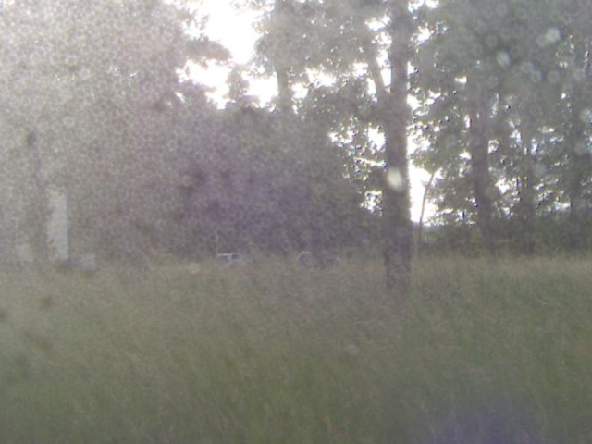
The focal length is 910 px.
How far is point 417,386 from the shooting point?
424cm

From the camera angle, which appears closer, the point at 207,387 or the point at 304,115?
the point at 207,387

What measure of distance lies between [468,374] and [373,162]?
17759mm

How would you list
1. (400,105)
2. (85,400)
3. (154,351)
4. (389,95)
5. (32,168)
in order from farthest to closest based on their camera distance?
(32,168) → (389,95) → (400,105) → (85,400) → (154,351)

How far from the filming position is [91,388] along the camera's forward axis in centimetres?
464

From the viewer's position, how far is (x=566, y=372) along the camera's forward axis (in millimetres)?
4177

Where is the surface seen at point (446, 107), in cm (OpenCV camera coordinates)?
(338, -245, 2039)

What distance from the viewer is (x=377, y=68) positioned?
2014 cm

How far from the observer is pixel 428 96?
2046 centimetres

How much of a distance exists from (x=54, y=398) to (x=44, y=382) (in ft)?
0.63

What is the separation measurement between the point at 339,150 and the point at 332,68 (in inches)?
91.6

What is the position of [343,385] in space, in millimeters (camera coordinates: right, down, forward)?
(240, 784, 4512)

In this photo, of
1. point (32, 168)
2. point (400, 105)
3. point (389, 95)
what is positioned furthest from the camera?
point (32, 168)

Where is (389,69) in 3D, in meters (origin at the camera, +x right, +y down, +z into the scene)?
(2.25, -3.47, 21.63)

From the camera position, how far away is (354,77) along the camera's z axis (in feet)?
62.1

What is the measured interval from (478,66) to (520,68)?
0.84 meters

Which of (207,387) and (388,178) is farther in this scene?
(388,178)

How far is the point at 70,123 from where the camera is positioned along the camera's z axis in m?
29.9

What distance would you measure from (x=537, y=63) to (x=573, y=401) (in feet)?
51.8

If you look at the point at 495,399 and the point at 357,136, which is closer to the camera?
the point at 495,399

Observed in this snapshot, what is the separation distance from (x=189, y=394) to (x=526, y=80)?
56.2 feet

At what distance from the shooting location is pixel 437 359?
4.31 metres

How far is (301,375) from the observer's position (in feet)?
15.5
